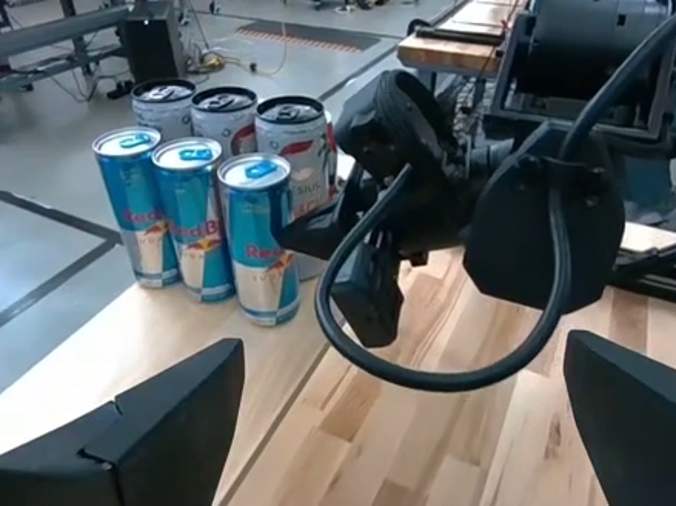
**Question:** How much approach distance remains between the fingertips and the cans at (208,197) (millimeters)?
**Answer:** 275 mm

